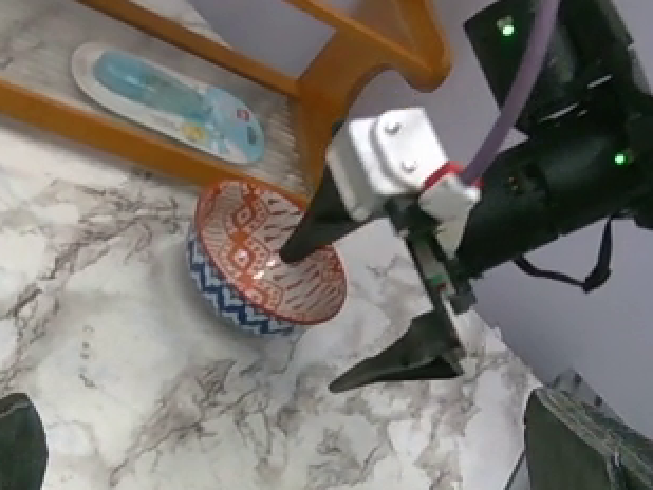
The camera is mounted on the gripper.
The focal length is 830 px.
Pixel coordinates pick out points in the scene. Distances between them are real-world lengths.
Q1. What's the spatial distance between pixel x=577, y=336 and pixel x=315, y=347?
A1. 31.5 centimeters.

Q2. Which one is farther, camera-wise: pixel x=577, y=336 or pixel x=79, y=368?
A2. Pixel x=577, y=336.

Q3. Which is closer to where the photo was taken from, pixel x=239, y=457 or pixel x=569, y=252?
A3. Pixel x=239, y=457.

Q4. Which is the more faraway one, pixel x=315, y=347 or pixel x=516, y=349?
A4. Pixel x=516, y=349.

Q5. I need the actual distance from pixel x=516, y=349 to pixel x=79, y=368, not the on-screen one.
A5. 48.7 centimeters.

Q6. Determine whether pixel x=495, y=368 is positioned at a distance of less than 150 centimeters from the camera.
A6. Yes.

